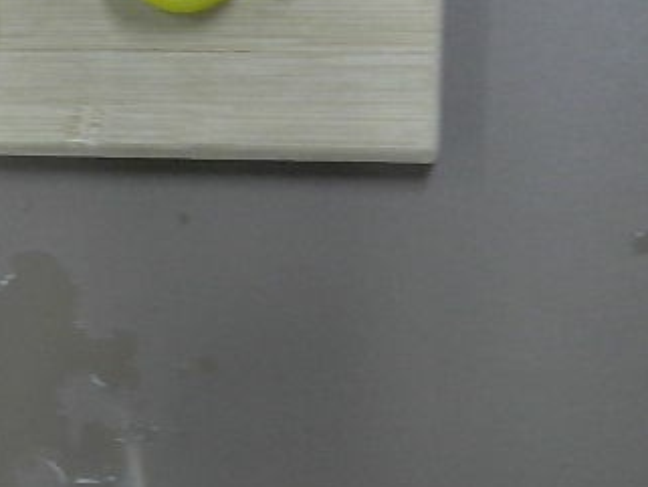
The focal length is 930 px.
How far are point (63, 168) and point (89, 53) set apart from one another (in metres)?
0.051

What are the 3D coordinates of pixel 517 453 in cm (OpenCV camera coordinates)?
(7.5, 8.2, 36.5)

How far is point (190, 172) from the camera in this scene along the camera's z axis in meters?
0.394

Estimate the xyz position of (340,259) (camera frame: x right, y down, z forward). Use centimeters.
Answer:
(0.7, 0.7, 38.2)

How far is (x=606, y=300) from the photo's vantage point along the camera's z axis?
1.207 feet

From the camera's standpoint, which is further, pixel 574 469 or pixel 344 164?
pixel 344 164

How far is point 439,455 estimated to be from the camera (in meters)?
0.369

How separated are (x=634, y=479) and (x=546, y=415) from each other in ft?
0.132

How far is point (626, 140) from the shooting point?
1.225 ft

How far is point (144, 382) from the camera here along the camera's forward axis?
1.268 ft

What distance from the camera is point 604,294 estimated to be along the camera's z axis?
14.49 inches

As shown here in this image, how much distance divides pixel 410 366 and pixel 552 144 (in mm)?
105

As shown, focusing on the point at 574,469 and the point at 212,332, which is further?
the point at 212,332

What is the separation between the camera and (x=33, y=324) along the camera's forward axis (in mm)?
395

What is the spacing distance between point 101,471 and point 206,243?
10.5cm

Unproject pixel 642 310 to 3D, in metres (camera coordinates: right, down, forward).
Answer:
(0.123, 0.026, 0.366)

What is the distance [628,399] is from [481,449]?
59 mm

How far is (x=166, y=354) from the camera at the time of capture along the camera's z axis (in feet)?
1.269

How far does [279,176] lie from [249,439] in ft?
0.358

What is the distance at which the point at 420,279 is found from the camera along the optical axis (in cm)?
37.7
